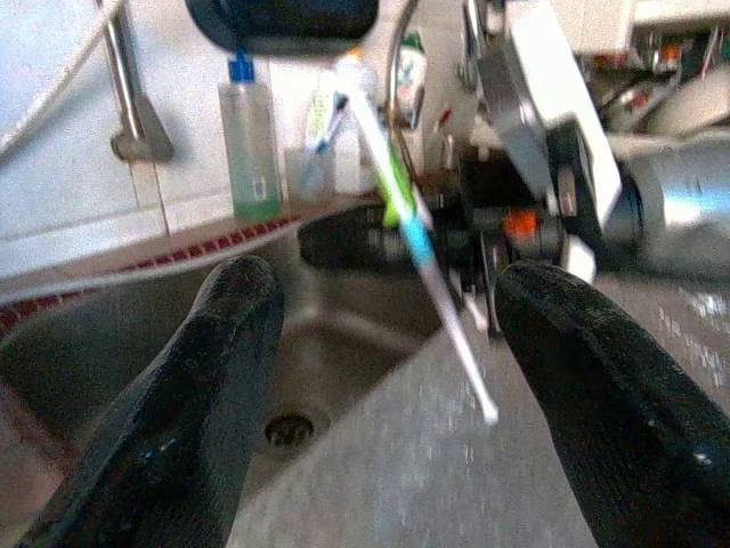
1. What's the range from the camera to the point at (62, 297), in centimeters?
Approx. 41.5 cm
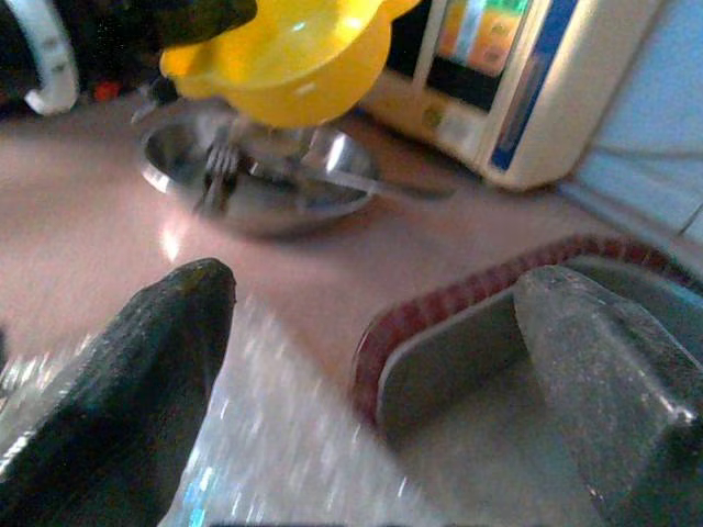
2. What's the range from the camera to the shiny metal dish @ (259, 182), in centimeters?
Approx. 30.4 cm
